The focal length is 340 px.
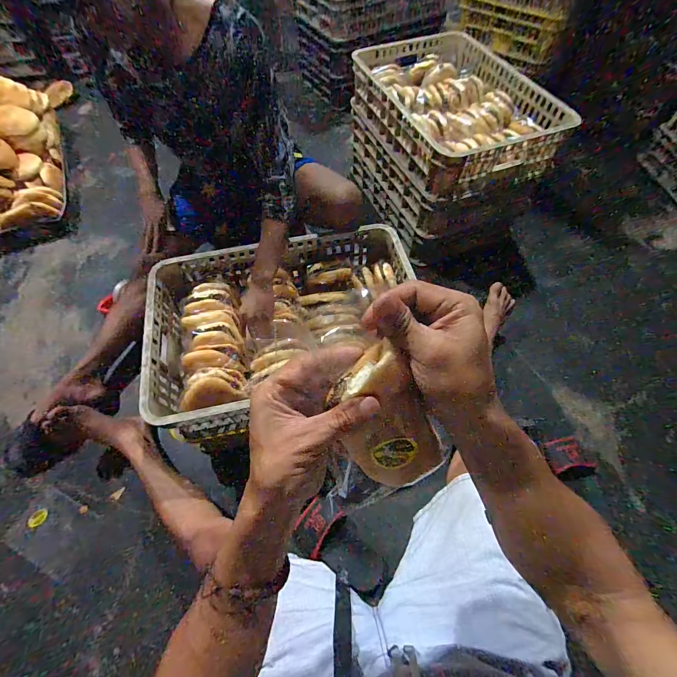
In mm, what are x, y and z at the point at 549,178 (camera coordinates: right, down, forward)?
(564, -428, 900)

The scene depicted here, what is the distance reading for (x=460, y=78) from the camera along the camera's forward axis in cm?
106.7

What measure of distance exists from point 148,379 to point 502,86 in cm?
125.5

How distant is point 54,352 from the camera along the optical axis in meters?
1.065

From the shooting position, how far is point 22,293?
1130mm

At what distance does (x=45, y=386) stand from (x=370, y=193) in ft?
3.998

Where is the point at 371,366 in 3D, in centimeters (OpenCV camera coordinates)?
(2.3, 1.9, 23.4)

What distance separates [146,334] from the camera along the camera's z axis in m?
0.709

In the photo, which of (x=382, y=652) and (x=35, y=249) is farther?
(x=35, y=249)

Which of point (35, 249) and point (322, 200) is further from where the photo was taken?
point (35, 249)

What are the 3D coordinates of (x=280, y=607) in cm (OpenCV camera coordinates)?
(-9.1, 42.4, 53.1)

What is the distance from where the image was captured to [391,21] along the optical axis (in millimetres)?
1204

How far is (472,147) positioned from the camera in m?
0.891

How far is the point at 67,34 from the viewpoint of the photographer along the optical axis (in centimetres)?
163.2

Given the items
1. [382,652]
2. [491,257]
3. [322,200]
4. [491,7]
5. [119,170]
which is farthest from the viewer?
[119,170]

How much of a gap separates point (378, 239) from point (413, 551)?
67.0cm

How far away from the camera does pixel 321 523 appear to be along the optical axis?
0.756 m

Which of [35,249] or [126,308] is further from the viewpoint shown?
[35,249]

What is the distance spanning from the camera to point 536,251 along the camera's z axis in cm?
94.3

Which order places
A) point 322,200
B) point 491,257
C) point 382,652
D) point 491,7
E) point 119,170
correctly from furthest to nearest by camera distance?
point 119,170 > point 491,7 > point 491,257 > point 322,200 > point 382,652

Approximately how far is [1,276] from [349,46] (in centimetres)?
148.0

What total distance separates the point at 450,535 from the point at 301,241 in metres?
0.699

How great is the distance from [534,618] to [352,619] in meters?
0.248
